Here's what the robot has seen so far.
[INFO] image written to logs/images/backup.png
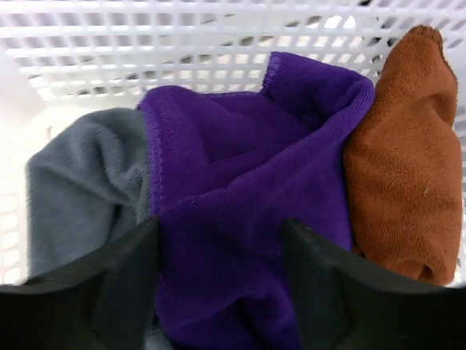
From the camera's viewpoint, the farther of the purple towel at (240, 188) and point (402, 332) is the purple towel at (240, 188).
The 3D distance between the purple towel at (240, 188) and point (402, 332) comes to 0.082 m.
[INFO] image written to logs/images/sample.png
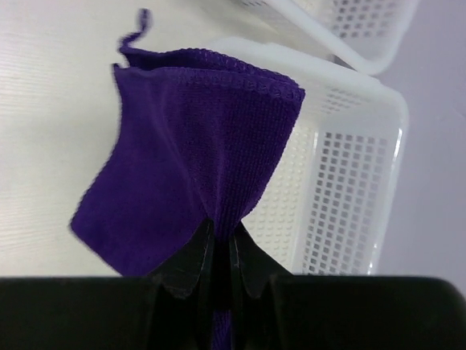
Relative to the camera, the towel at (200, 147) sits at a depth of 0.138 m.
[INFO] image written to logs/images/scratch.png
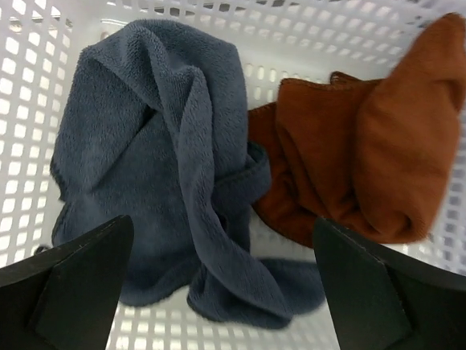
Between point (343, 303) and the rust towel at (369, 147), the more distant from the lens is the rust towel at (369, 147).
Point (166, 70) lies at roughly 0.175 m from the camera.
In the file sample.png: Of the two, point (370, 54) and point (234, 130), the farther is point (370, 54).
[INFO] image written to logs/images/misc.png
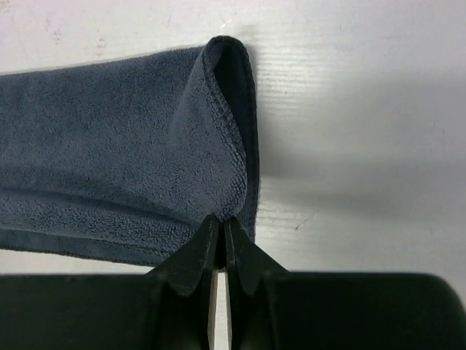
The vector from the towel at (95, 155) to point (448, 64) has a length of 0.196 m.
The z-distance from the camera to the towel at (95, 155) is 0.183 m.
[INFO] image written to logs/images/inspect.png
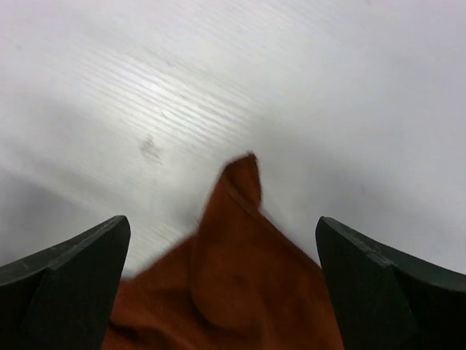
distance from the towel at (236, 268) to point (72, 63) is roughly 0.171 m
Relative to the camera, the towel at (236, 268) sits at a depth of 0.207 m.
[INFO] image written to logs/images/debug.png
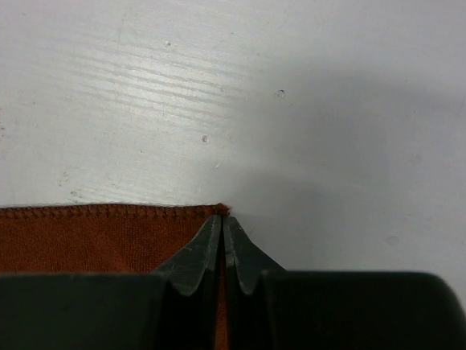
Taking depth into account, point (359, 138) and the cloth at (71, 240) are 0.147 m apart.
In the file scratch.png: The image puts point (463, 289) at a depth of 0.061 m.
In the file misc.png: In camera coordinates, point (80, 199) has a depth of 0.191 m.
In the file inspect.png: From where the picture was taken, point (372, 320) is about 0.091 m away.
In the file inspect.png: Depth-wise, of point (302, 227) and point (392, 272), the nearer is point (392, 272).
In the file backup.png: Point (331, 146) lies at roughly 0.147 m from the camera.
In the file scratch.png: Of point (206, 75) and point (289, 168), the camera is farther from point (289, 168).
